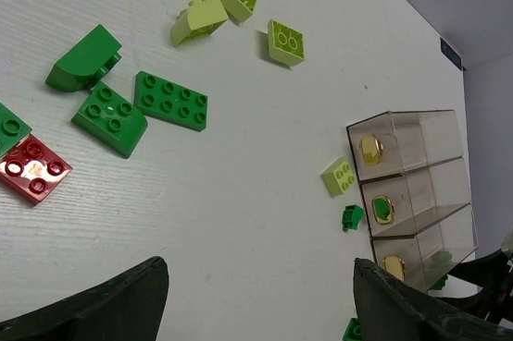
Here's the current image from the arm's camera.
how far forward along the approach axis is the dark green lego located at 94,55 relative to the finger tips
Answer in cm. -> 16.4 cm ahead.
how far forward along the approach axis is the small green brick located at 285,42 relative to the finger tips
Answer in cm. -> 32.1 cm ahead.
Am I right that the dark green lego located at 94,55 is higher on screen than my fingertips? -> Yes.
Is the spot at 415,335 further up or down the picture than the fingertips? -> In the picture, the spot at 415,335 appears further down.
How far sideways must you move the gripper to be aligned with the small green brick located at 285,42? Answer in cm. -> Maybe 1.8 cm right.
